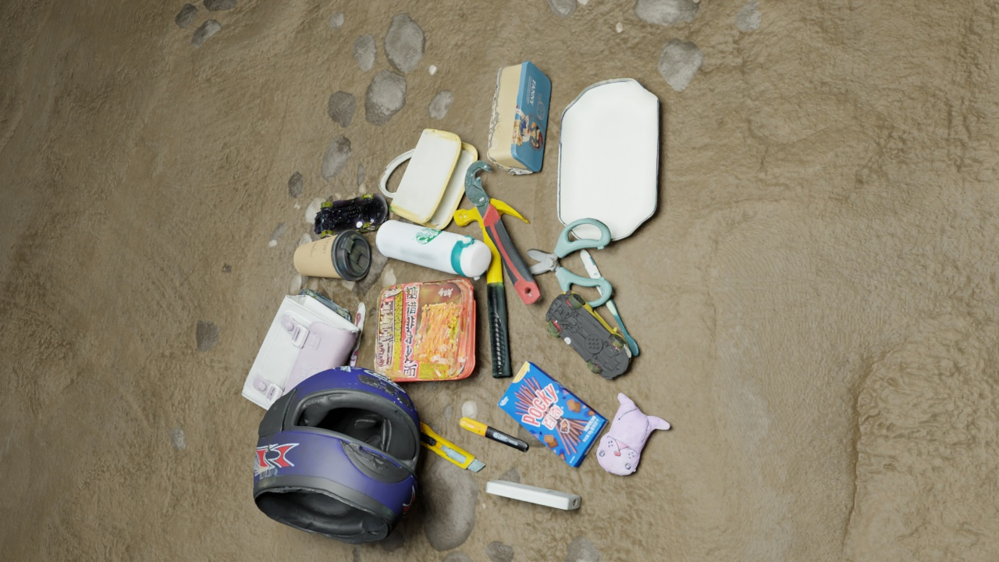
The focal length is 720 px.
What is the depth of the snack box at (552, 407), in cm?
108.3
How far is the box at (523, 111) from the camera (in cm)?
118.1
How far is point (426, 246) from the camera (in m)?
1.15
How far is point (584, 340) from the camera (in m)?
1.05
